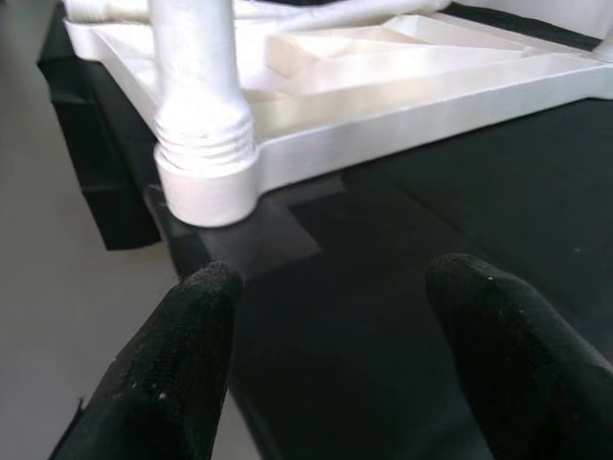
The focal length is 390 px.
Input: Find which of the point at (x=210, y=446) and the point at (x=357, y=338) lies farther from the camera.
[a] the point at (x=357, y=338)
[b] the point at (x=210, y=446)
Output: [a]
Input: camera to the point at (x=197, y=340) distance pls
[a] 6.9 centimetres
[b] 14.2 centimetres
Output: [a]
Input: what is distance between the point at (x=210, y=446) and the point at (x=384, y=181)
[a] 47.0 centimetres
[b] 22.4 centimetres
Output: [b]
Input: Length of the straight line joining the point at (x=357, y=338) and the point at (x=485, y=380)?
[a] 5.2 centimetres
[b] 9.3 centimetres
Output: [b]
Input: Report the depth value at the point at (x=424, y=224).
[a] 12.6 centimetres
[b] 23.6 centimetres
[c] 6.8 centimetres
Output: [b]
